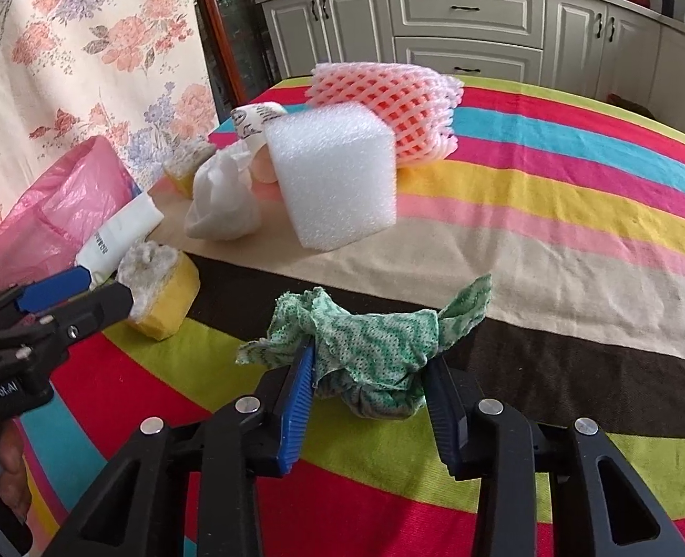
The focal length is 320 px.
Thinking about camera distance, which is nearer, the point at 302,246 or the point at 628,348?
the point at 628,348

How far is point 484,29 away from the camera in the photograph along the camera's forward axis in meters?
1.05

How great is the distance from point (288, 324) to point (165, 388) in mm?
98

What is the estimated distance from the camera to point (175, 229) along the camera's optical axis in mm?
245

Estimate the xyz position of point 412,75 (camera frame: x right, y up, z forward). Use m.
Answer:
(0.042, 0.126, 0.170)

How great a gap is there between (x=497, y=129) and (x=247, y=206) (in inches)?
8.77

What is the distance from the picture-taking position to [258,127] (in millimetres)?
214

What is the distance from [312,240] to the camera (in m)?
0.18

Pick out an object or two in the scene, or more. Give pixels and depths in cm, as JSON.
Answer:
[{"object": "green rag", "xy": [370, 338], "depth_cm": 10.2}]

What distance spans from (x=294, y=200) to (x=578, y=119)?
313 millimetres

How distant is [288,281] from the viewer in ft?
0.61

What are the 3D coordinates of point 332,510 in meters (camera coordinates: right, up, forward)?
(-0.006, -0.095, 0.108)

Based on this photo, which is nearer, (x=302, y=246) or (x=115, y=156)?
(x=302, y=246)

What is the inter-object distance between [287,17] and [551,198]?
1896 mm

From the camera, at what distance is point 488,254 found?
0.17 meters

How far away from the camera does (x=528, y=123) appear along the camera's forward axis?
24.7 centimetres

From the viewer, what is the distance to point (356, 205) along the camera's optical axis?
0.17m

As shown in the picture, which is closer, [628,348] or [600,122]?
[628,348]
